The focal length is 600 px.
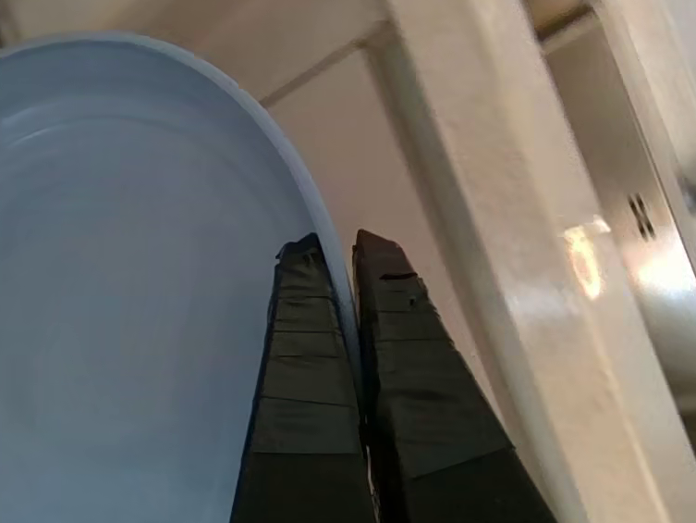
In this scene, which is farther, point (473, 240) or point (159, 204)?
point (473, 240)

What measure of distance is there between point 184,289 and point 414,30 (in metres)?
0.215

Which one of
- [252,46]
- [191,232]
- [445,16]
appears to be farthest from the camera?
[252,46]

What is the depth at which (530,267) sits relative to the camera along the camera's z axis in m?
0.312

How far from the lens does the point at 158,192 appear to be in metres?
0.157

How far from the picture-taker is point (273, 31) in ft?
1.228

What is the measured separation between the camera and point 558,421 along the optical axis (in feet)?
1.050

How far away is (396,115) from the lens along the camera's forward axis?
346mm

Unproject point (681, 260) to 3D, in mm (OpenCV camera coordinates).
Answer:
(366, 0, 695)

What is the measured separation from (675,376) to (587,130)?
0.303 m

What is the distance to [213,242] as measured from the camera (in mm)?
152

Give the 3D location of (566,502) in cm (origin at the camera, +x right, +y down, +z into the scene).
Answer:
(11.8, 13.2, 33.5)

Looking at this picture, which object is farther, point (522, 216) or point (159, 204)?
point (522, 216)

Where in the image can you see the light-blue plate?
[11, 358]

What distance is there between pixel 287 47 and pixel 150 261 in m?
0.251

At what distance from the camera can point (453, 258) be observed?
350 mm

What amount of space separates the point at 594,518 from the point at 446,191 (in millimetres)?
189

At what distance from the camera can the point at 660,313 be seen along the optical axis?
72.0 centimetres
